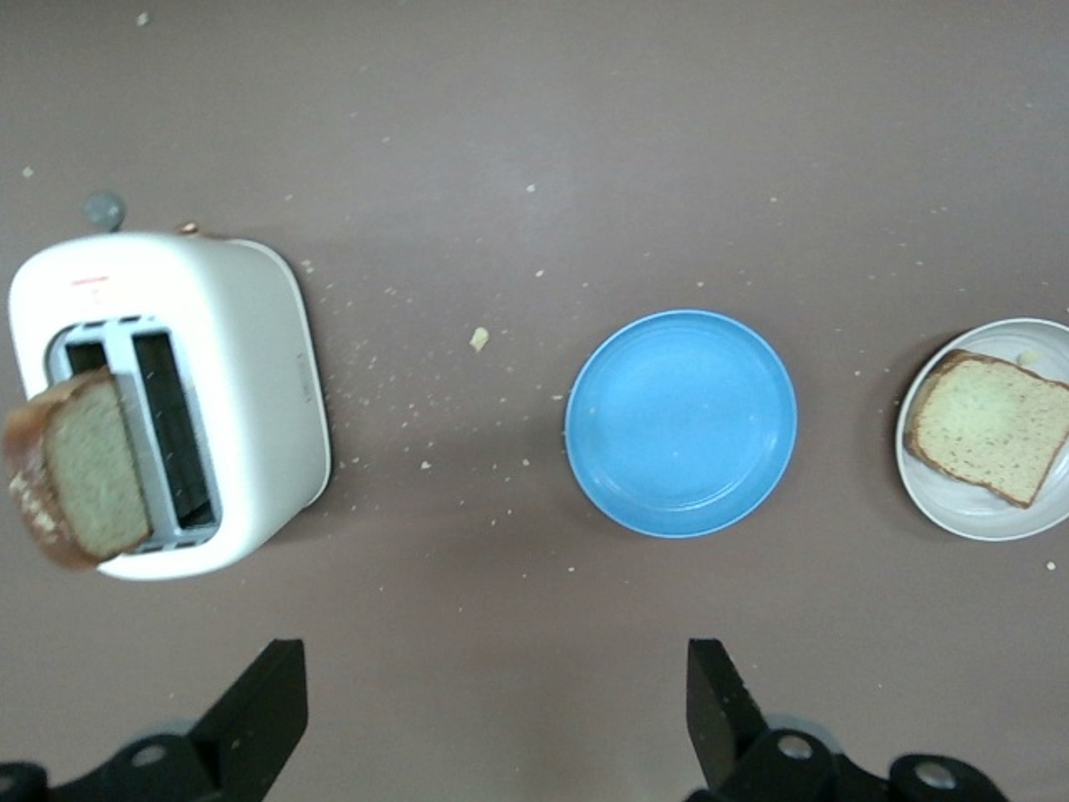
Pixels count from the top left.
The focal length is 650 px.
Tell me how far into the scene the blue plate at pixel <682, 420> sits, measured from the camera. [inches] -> 22.5 in.
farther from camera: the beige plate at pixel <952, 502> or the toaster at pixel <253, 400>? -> The beige plate.
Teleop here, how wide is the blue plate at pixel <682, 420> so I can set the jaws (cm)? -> 20.0 cm.
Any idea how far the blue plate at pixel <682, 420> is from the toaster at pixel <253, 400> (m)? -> 0.347 m.
